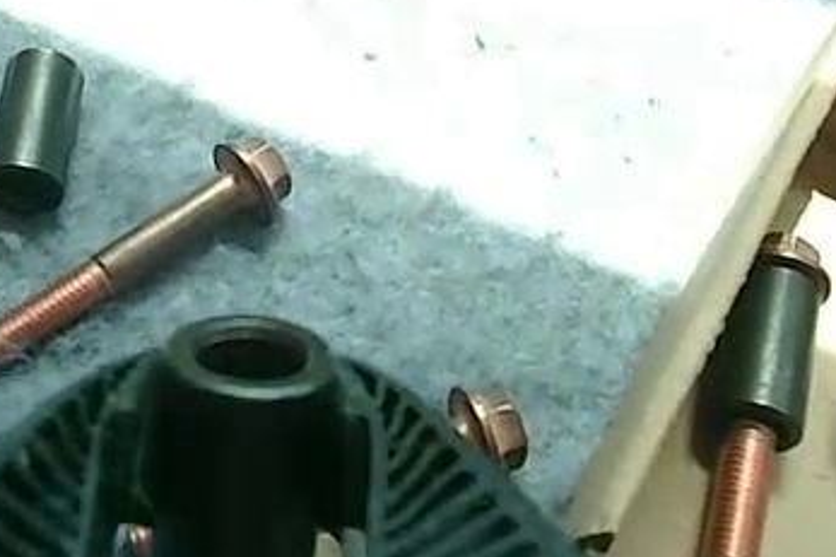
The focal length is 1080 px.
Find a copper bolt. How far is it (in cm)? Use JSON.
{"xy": [254, 182], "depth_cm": 23.3}
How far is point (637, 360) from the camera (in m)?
0.23
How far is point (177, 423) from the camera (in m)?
0.11
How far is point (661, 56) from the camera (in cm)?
28.6
